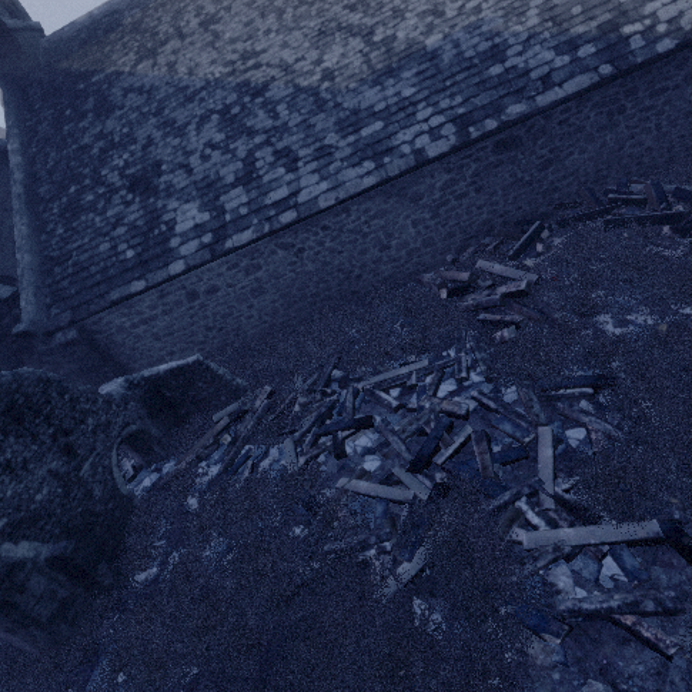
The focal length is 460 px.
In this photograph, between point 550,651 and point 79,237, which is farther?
point 79,237

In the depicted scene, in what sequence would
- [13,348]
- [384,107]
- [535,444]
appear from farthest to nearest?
[13,348] → [384,107] → [535,444]

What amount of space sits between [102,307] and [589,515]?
11.4 metres

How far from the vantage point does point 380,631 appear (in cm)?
518

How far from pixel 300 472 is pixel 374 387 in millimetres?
2162

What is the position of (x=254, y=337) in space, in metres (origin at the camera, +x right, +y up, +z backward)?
(-2.49, 0.25, -12.57)

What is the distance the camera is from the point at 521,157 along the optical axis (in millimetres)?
10148

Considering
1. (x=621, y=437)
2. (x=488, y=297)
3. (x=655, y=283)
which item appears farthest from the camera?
(x=488, y=297)

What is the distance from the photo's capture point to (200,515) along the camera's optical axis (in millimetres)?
8042

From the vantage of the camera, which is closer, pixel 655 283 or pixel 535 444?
pixel 535 444

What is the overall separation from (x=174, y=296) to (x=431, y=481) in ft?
27.0

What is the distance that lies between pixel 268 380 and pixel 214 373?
1.33 metres

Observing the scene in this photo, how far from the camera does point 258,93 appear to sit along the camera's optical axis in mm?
11417

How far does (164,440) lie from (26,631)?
13.1 feet

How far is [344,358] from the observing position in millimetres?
9800

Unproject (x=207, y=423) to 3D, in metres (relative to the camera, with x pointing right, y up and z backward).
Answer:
(-3.05, -1.69, -10.21)

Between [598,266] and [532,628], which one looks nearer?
[532,628]

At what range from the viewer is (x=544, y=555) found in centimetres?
527

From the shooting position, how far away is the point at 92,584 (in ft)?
24.2

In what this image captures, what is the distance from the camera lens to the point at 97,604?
7.57 meters

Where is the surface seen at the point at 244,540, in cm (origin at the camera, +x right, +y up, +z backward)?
(-158, -304, -727)

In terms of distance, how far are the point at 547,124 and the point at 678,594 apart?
29.7 feet

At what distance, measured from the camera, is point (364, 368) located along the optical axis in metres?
9.62
